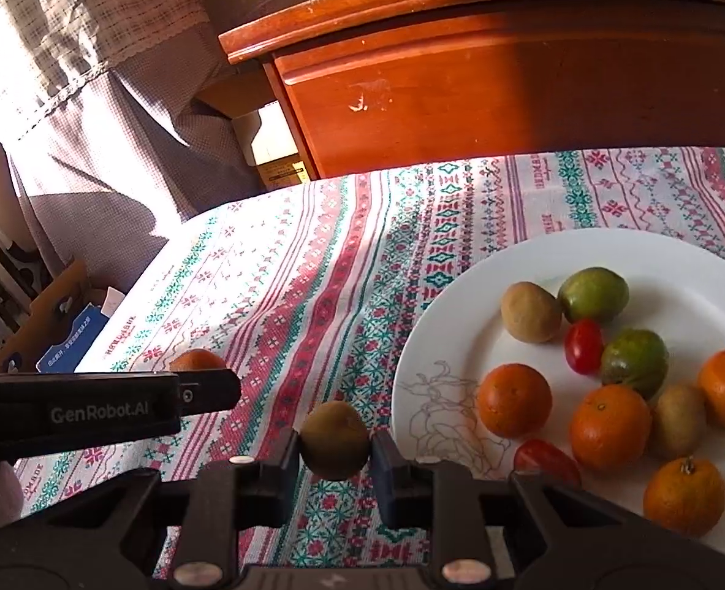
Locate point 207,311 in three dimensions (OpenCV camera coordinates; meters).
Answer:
(-0.112, 0.011, 0.318)

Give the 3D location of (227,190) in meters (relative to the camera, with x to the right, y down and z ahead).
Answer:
(-0.179, -0.143, 0.585)

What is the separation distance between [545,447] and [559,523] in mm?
92

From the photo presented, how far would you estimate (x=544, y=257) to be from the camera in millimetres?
239

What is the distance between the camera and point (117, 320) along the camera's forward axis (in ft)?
1.14

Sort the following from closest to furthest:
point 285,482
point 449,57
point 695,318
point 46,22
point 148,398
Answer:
point 285,482, point 148,398, point 695,318, point 449,57, point 46,22

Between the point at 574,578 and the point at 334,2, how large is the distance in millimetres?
348

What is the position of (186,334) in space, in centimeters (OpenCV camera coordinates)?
(-12.3, 2.7, 30.3)

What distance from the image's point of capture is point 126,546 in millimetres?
57

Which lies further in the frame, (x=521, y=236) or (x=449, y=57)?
(x=449, y=57)

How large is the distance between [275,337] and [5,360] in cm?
44.6

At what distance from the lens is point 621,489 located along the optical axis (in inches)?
5.43

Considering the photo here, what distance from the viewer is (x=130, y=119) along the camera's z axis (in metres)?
0.47

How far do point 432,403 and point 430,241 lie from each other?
0.13 metres

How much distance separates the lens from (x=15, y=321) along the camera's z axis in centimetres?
64.2

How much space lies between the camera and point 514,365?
170 mm

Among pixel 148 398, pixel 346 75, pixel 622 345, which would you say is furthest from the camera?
pixel 346 75

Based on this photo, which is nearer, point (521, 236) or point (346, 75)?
point (521, 236)

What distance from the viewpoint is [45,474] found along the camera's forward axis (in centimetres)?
23.0

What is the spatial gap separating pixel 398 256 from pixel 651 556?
255 mm

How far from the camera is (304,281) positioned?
30.8cm

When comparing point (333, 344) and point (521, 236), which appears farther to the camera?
point (521, 236)

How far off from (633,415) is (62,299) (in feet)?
2.11
